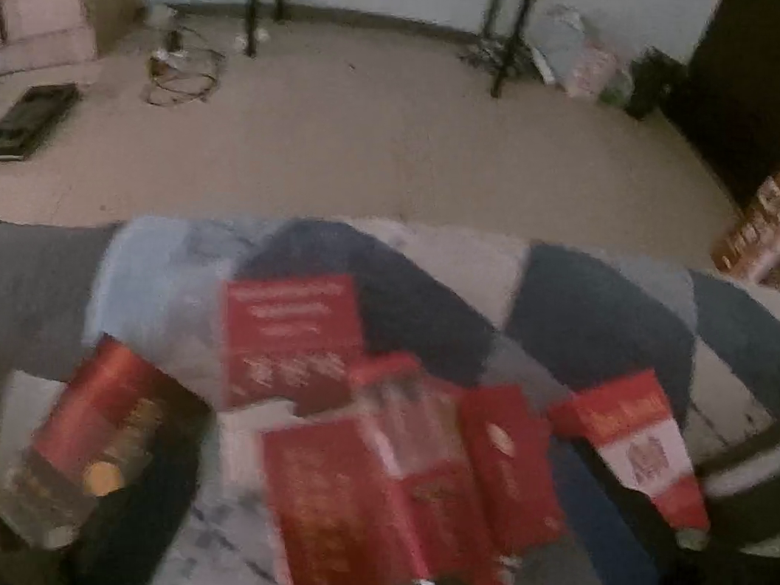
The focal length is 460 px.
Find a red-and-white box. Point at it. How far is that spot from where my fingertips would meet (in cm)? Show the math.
Where the fingertips would meet: at (372, 437), depth ≈ 13.1 cm
Red-and-white box: at (291, 334), depth ≈ 17.7 cm
Ahead = object depth − fingertip depth = 17.7 − 13.1 = 4.6 cm
Right of the fingertips ≈ -3.2 cm
Down from the fingertips ≈ -2.8 cm
Straight-line distance = √(ahead² + right² + down²) = √(4.6² + (-3.2)² + (-2.8)²) = 6.3 cm
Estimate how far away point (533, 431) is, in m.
0.146
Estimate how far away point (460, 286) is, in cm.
23.1
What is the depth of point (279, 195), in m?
0.940
